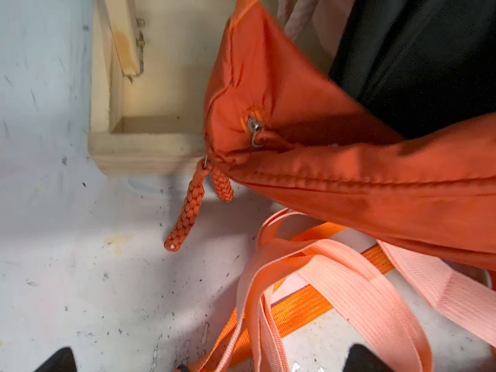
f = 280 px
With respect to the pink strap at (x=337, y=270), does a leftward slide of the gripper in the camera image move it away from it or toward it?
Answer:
away from it
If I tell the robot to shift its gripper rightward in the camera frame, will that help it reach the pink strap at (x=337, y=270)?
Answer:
yes
